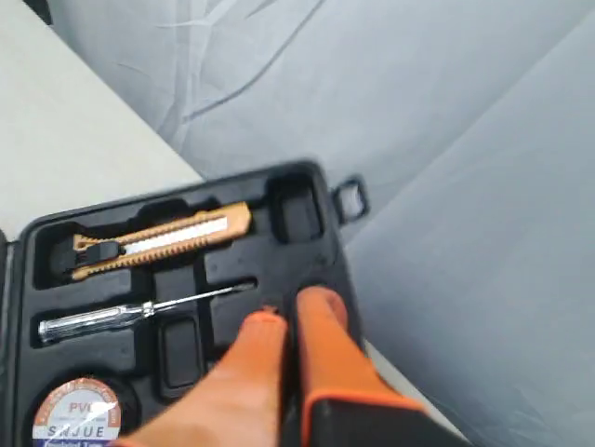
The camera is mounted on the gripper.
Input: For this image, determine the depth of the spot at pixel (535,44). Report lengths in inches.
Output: roughly 10.0 inches
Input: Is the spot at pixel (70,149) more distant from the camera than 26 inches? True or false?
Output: false
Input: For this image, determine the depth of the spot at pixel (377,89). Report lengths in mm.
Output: roughly 343 millimeters
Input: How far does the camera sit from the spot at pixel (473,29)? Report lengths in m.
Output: roughly 0.273 meters
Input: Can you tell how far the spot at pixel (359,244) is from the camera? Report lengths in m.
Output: roughly 0.447 meters
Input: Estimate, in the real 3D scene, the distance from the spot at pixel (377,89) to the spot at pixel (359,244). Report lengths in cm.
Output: roughly 16.2 centimeters
